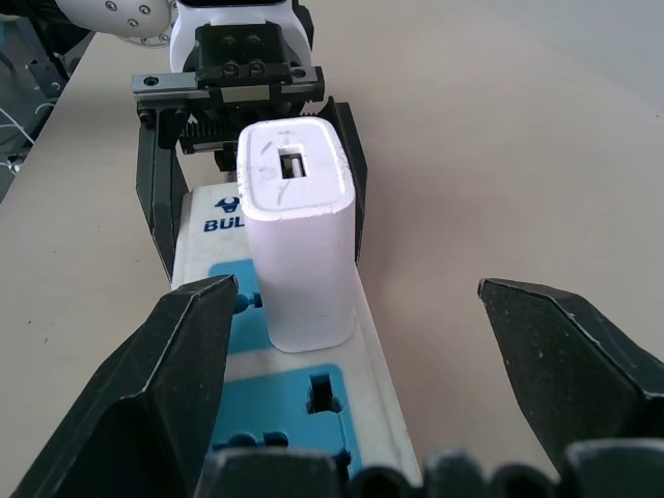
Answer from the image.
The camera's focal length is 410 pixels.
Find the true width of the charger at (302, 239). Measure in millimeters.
24 millimeters
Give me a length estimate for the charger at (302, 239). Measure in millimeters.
61 millimeters
